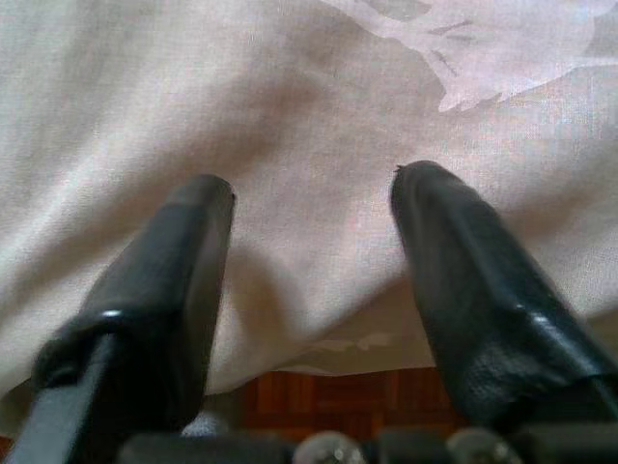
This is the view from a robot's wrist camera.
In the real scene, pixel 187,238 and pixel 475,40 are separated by 10.4 cm, point to point.
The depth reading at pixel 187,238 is 6.6 cm.
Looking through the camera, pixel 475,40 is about 11.6 cm away.
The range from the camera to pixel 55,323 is 11.2 cm.
